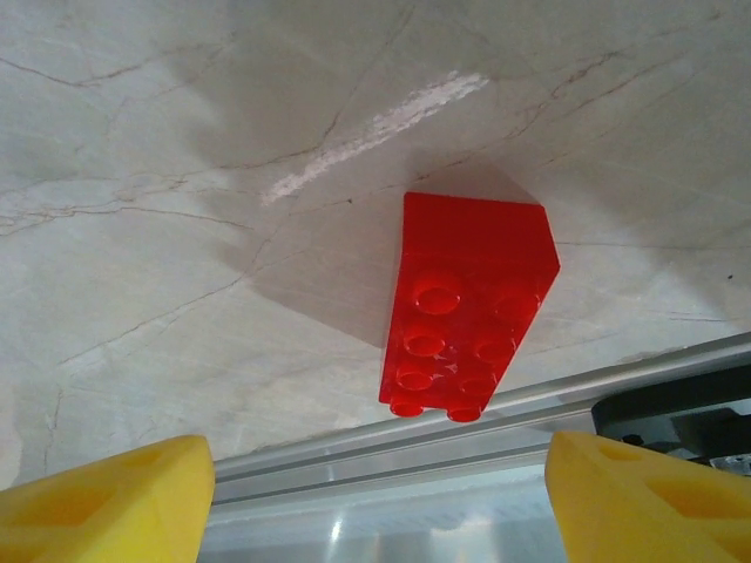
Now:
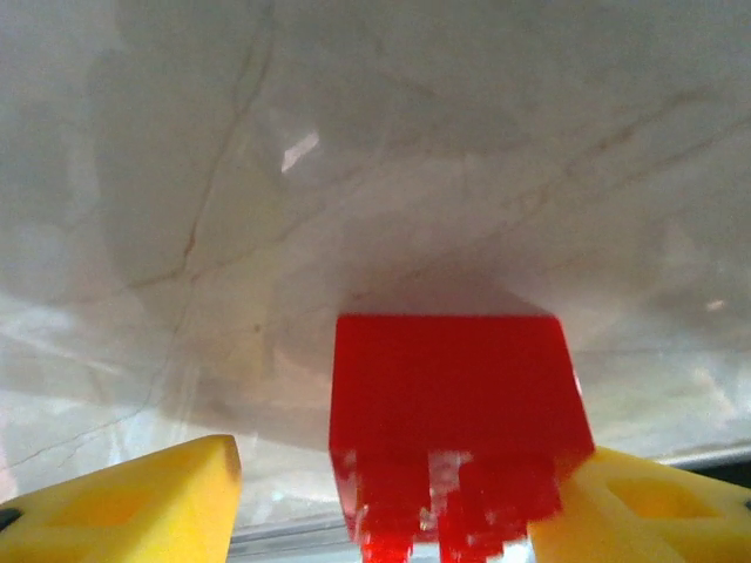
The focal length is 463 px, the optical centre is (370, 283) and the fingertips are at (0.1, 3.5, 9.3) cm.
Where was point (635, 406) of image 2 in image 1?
[594, 303]
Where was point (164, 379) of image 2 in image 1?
[270, 246]
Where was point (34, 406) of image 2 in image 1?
[162, 269]
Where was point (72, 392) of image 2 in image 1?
[195, 255]
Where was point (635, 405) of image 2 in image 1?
[594, 302]
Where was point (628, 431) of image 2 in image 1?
[589, 332]
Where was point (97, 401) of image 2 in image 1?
[209, 268]
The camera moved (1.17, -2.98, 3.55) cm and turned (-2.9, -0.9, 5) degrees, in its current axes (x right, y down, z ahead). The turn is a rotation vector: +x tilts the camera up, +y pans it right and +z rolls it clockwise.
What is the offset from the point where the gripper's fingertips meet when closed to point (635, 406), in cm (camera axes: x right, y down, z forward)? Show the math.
Match in image 1: (594, 303)
Lens distortion: small
Corrected for the turn = (594, 303) rotated by (2.9, 0.9, -5) degrees = (603, 260)
Disparity in y = 260 - 406 = -146 px
Pixels from centre = 260 - 283 = -23 px
Depth = (focal length * move down - pixels from centre * move ahead) / disparity = (463 * (-2.98) - (-23) * 3.55) / (-146) = (-1379.74 - (-81.65)) / (-146) = -1298.09 / (-146) = 8.9 cm
Right of the camera = (x - centre x) * depth / focal length = (635 - 370) * 8.9 / 463 = 5.1 cm
Down from the camera = (y - centre y) * depth / focal length = (406 - 283) * 8.9 / 463 = 2.4 cm
Offset = (right, down, depth) - fingertips = (5.1, 2.4, 8.9) - (0.1, 3.5, 9.3) = (5.0, -1.1, -0.4) cm
Would the fingertips close on that exact spot? no
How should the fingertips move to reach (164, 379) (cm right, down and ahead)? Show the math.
Match in image 1: (270, 246)
Lens distortion: small
Corrected for the turn = (270, 246) rotated by (2.9, 0.9, -5) degrees = (273, 231)
Disparity in y = 231 - 379 = -148 px
Pixels from centre = 231 - 283 = -52 px
Depth = (focal length * move down - pixels from centre * move ahead) / disparity = (463 * (-2.98) - (-52) * 3.55) / (-148) = (-1379.74 - (-184.6)) / (-148) = -1195.14 / (-148) = 8.1 cm
Right of the camera = (x - centre x) * depth / focal length = (164 - 370) * 8.1 / 463 = -3.6 cm
Down from the camera = (y - centre y) * depth / focal length = (379 - 283) * 8.1 / 463 = 1.7 cm
Offset = (right, down, depth) - fingertips = (-3.6, 1.7, 8.1) - (0.1, 3.5, 9.3) = (-3.7, -1.8, -1.2) cm
Would the fingertips close on that exact spot? no
